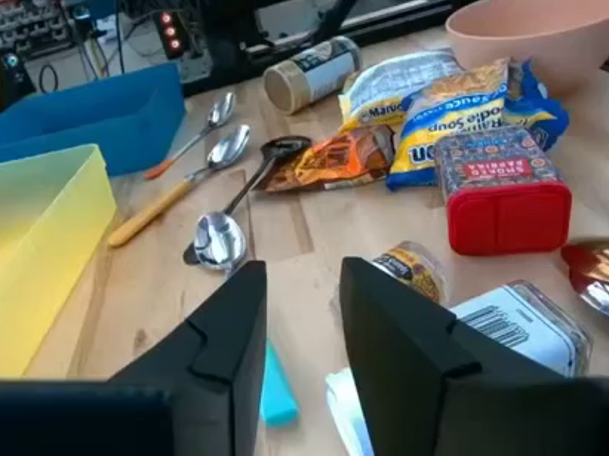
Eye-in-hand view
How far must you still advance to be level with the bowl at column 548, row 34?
30.1 centimeters along the approach axis.
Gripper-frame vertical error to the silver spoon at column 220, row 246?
Move the gripper 10.3 centimeters down.
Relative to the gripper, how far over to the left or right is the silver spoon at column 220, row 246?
Maybe 4.0 centimeters to the left.
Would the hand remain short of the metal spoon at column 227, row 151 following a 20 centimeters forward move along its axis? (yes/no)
Yes
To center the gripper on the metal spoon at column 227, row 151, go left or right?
That's left.
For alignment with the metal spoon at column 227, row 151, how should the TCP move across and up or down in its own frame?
Go 4.4 centimeters to the left and 7.3 centimeters down.
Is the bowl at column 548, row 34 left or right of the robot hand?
Confirmed: right.
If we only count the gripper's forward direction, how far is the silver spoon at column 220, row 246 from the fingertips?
22.7 centimeters or so.
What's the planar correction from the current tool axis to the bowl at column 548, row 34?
To center the bowl at column 548, row 34 on the tool axis, the gripper moves 21.8 centimeters to the right and 4.6 centimeters up.
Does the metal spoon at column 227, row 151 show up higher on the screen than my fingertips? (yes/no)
Yes.
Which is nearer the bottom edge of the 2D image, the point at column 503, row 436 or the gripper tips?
The point at column 503, row 436 is nearer the bottom of the 2D image than the gripper tips.
